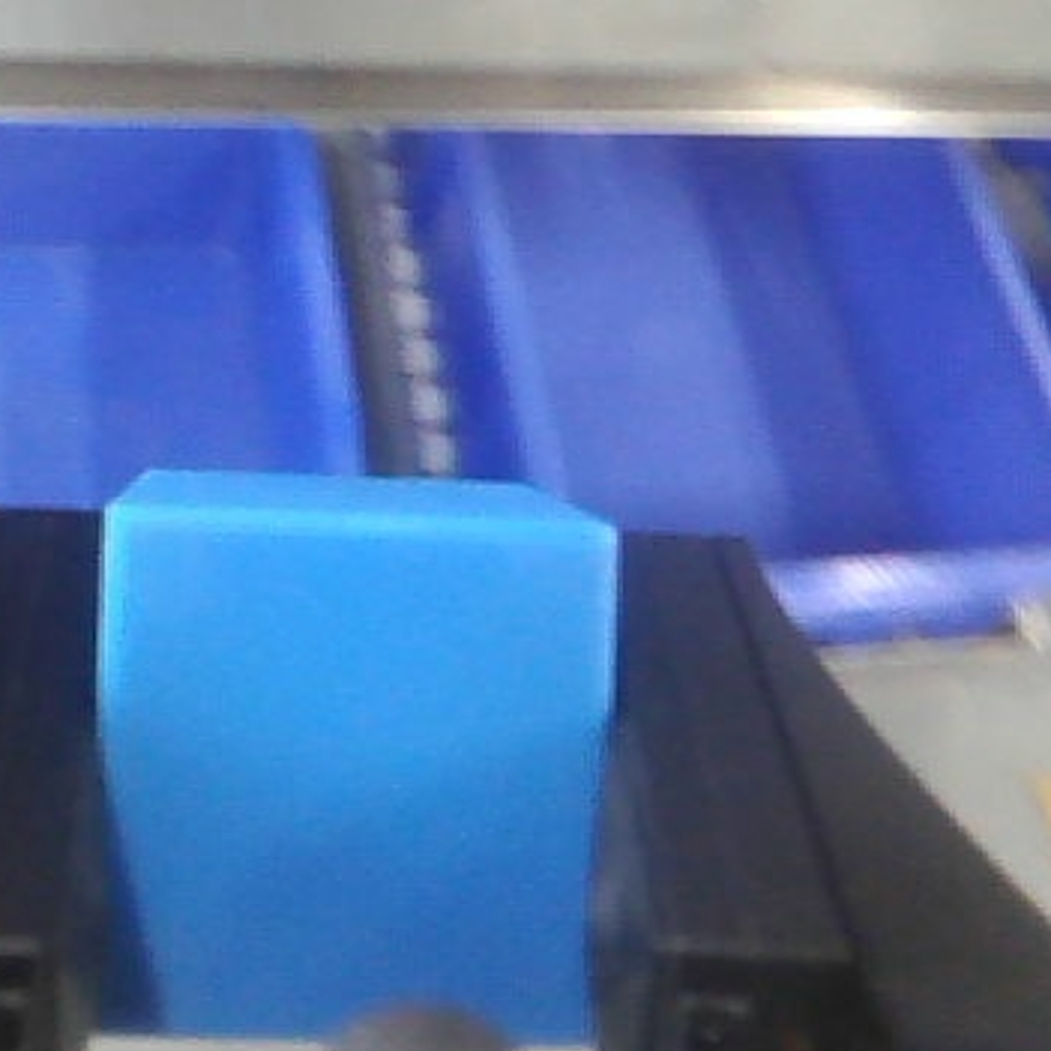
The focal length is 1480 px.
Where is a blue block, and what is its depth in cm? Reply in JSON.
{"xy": [357, 669], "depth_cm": 9.6}
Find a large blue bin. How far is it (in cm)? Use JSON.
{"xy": [4, 315], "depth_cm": 91.4}
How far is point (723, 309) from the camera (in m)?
0.984
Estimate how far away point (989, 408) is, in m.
0.906
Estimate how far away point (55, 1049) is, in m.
0.080
